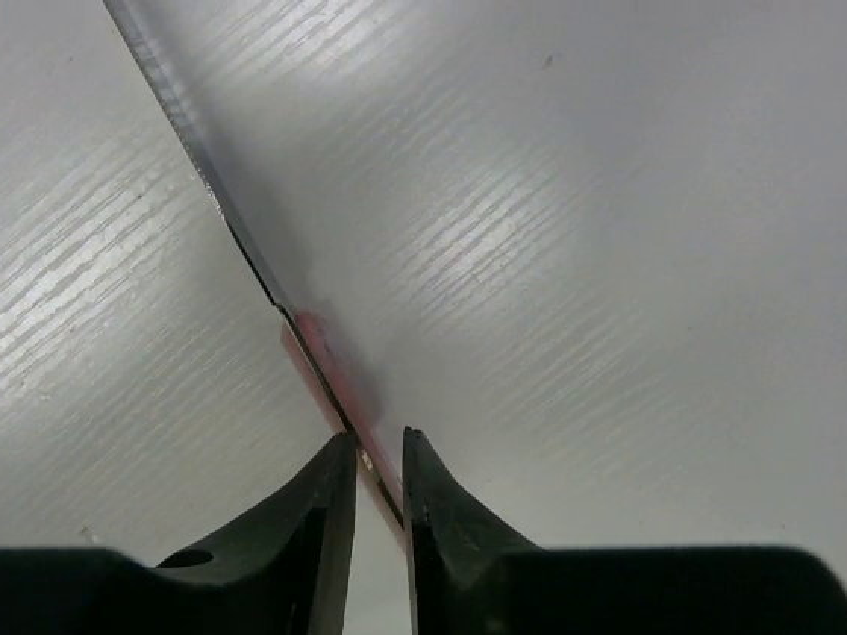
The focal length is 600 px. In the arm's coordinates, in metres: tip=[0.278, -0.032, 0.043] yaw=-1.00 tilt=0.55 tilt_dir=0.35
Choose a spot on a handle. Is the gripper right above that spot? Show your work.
Handle: at (318, 364)
Where the gripper would land: (371, 412)
Offset right in the picture ≈ -0.014 m
Offset up in the picture ≈ 0.015 m
Picture right, in the arm's axes = (cos(yaw), sin(yaw)) = (cos(-1.00), sin(-1.00)) = (0.540, -0.841)
Picture up, in the arm's axes = (-sin(yaw), cos(yaw)) = (0.841, 0.540)
Move = offset right · picture right + offset up · picture up = -0.014 · (0.540, -0.841) + 0.015 · (0.841, 0.540) = (0.005, 0.020) m
Goal = tip + move = (0.278, -0.032) + (0.005, 0.020) = (0.283, -0.012) m
Distance to move = √(0.005² + 0.020²) = 0.021 m
Lined up (within 0.02 m)? 0.021 ≥ 0.02, so no
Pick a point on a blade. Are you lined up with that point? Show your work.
Blade: at (200, 167)
Where the gripper would land: (371, 412)
Offset right in the picture ≈ -0.038 m
Offset up in the picture ≈ 0.066 m
Picture right, in the arm's axes = (cos(yaw), sin(yaw)) = (cos(-1.00), sin(-1.00)) = (0.540, -0.841)
Picture up, in the arm's axes = (-sin(yaw), cos(yaw)) = (0.841, 0.540)
Move = offset right · picture right + offset up · picture up = -0.038 · (0.540, -0.841) + 0.066 · (0.841, 0.540) = (0.035, 0.068) m
Goal = tip + move = (0.278, -0.032) + (0.035, 0.068) = (0.313, 0.036) m
Distance to move = √(0.035² + 0.068²) = 0.076 m
Lined up (within 0.02 m)? 0.076 ≥ 0.02, so no
